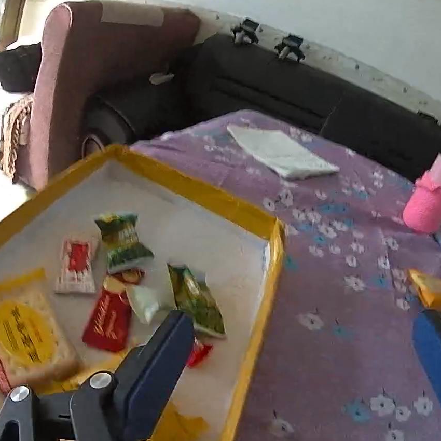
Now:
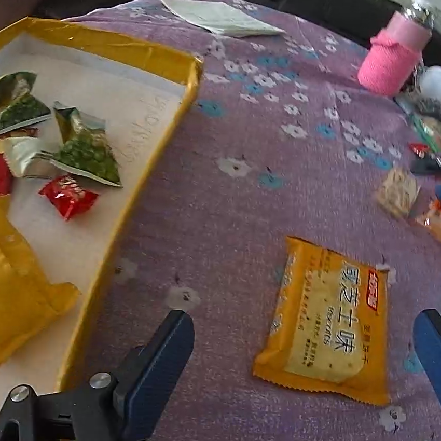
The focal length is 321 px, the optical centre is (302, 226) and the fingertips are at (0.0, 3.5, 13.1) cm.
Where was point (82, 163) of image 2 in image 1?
[198, 319]
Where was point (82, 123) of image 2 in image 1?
[196, 284]
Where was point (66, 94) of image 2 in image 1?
[162, 235]
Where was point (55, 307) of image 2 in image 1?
[189, 435]
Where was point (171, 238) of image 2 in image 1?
[267, 380]
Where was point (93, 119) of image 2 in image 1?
[195, 272]
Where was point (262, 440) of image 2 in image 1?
out of view
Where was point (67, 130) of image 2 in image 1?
[180, 284]
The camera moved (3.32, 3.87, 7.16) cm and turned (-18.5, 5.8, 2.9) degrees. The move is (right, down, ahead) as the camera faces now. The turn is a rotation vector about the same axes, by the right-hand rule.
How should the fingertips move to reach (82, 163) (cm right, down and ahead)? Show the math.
Same point in image 1: (198, 319)
Lens distortion: too large to triangulate
Depth by eye ≈ 15.8 cm
Right of the camera ≈ -13.4 cm
Down from the camera ≈ -3.8 cm
From the fingertips = (right, down, depth) - fingertips = (-13.4, -3.8, 15.8) - (0.0, 3.5, 13.1) = (-13.4, -7.3, 2.7) cm
Would closing now pinch that exact spot? no
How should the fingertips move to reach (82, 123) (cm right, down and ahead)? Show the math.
Same point in image 1: (196, 284)
Lens distortion: too large to triangulate
Depth by eye ≈ 15.9 cm
Right of the camera ≈ -13.8 cm
Down from the camera ≈ -6.5 cm
From the fingertips = (right, down, depth) - fingertips = (-13.8, -6.5, 15.9) - (0.0, 3.5, 13.1) = (-13.8, -10.0, 2.8) cm
Would closing now pinch that exact spot? no
